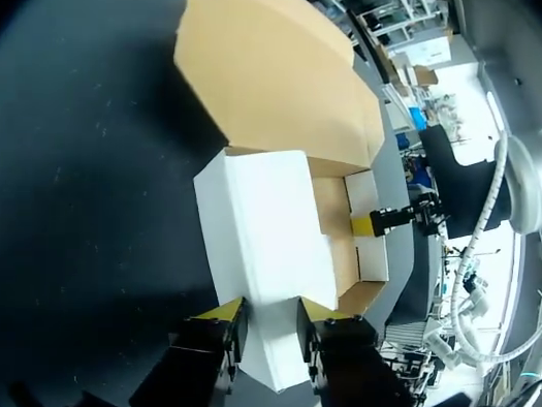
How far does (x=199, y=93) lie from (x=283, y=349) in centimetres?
13.9

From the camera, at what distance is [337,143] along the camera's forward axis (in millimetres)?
174

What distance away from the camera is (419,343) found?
1.173 metres

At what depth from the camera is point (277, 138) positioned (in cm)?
12.5

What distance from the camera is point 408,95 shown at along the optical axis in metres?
1.174

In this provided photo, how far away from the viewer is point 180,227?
11.9 centimetres

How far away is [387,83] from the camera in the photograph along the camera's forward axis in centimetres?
98.4

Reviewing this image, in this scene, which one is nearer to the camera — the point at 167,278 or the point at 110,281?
the point at 110,281

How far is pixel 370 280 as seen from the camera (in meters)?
0.236

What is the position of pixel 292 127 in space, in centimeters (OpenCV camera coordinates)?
(1.4, -4.9, 13.5)

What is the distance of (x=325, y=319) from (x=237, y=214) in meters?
0.062

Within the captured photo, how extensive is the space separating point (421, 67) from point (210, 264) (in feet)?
5.632

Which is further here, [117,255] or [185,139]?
[185,139]

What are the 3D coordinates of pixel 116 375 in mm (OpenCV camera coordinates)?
(-89, 93, 68)

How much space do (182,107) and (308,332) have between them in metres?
0.152

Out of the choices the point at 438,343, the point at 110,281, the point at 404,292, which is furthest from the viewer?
the point at 438,343

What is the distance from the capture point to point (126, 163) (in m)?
0.101

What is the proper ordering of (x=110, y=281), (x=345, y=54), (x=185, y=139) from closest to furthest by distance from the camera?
1. (x=110, y=281)
2. (x=185, y=139)
3. (x=345, y=54)

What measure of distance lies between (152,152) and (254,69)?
0.078 m

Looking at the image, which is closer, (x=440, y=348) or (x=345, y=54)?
(x=345, y=54)

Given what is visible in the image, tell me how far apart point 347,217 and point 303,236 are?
0.150 m

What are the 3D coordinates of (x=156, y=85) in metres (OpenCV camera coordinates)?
(-0.078, -0.083, 0.118)

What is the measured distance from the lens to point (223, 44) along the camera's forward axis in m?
0.096
